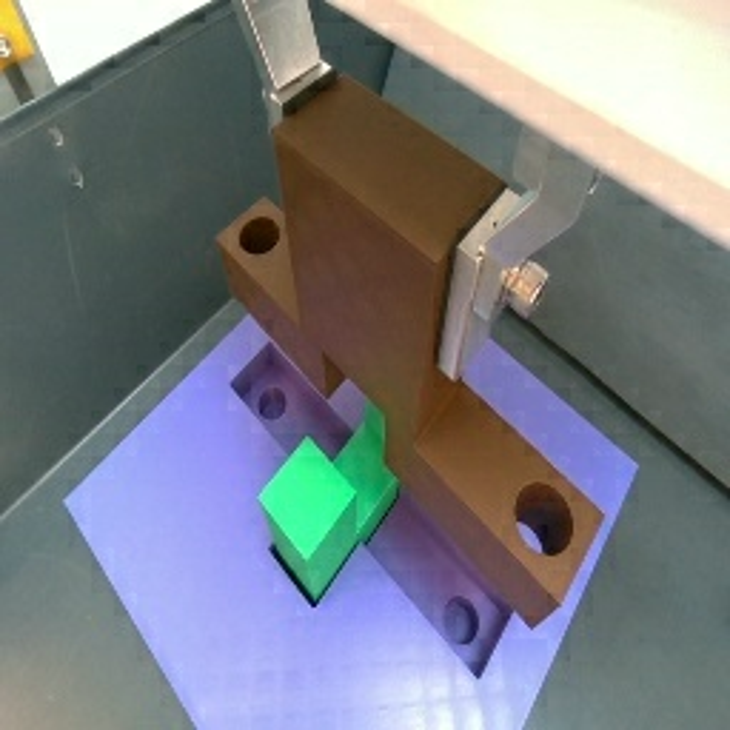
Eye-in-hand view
Q1. What is the distance between the camera and the spot at pixel (47, 491), in cm?
A1. ~29.7 centimetres

Q2. What is the distance between the camera and the spot at pixel (412, 178), in cm?
A2. ~11.9 centimetres

Q3. What is the distance between the camera and the spot at pixel (489, 258), in cm?
A3. ~10.5 centimetres

